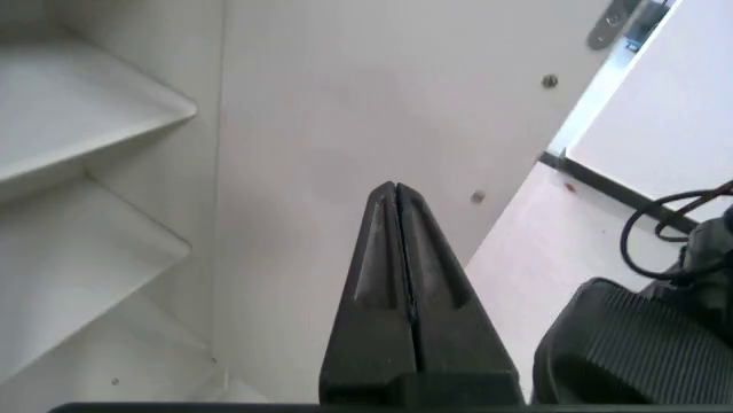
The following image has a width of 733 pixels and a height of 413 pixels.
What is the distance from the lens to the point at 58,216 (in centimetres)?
30.3

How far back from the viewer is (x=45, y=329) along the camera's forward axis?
0.773 ft

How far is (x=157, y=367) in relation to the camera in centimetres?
40.7

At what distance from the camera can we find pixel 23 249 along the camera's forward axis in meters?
0.27

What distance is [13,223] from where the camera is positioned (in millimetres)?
288

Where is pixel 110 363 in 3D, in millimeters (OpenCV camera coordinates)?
(-271, 161, 391)

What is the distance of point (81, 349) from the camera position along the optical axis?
0.39 metres

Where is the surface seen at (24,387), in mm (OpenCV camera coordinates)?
(-327, 168, 354)

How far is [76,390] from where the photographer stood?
366 millimetres

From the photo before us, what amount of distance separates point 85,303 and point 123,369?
177 millimetres

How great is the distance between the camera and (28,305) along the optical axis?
0.24m

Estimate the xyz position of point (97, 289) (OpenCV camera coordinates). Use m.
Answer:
(-0.197, 0.057, 0.272)

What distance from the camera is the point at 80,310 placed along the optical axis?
255 mm
